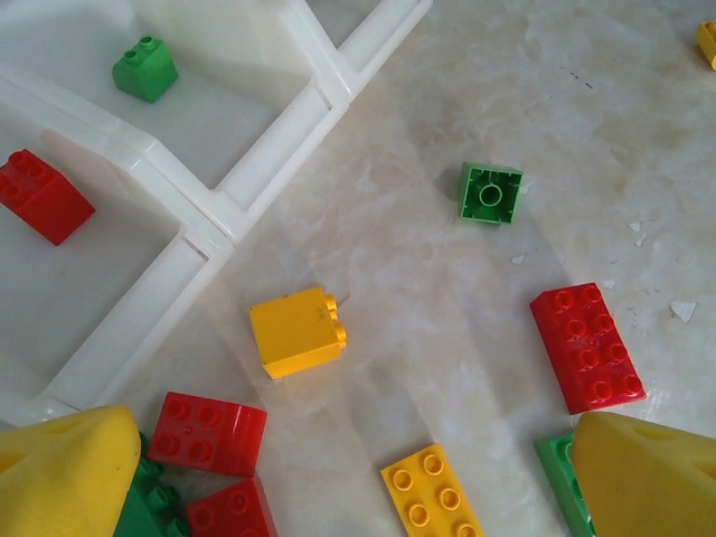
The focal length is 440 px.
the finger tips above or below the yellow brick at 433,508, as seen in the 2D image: above
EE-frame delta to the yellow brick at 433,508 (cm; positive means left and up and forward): [-4, -11, 6]
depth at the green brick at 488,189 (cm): 27
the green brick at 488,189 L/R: right
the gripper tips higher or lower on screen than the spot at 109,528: higher
